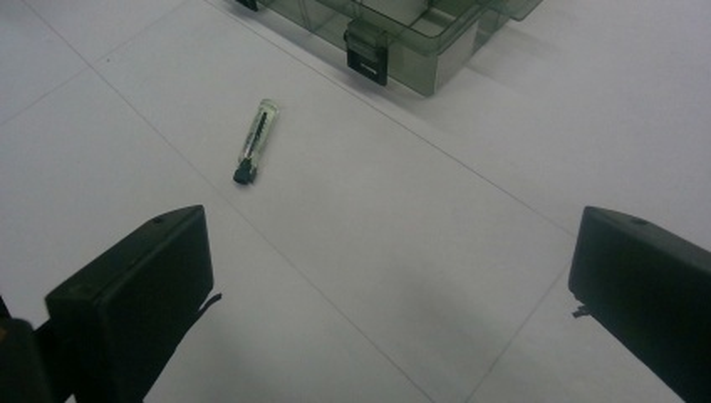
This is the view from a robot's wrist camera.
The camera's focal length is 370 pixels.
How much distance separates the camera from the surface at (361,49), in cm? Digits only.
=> 19.2
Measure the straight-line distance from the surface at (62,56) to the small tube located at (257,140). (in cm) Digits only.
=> 18.1
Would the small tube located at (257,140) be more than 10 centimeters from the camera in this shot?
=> Yes
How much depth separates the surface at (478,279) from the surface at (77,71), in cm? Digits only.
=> 9.3
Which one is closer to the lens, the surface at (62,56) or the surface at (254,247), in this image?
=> surface at (254,247)
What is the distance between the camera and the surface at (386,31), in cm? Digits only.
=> 17.9
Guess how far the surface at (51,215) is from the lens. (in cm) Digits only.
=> 19.7
